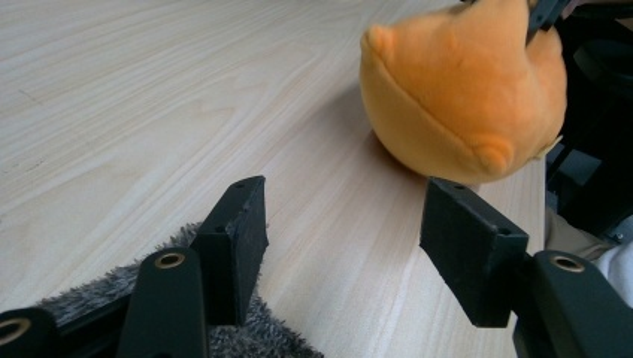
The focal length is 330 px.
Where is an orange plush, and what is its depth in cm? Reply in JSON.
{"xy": [454, 90], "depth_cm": 16.7}
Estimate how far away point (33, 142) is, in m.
0.176
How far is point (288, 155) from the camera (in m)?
0.215
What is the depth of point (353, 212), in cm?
19.9
